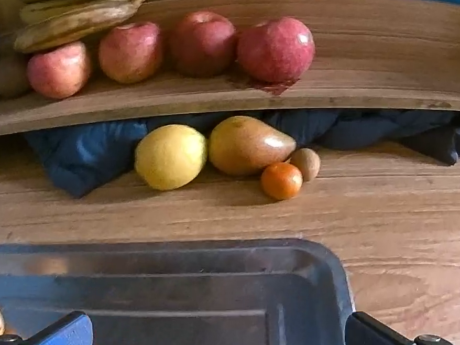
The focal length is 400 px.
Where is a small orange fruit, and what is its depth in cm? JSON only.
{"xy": [282, 180], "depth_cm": 30.6}
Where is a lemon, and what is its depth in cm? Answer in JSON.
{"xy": [171, 153], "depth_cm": 31.1}
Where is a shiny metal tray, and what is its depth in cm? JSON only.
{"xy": [215, 329], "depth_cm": 23.8}
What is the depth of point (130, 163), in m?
0.360
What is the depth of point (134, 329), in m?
0.242
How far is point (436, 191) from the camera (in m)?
0.308
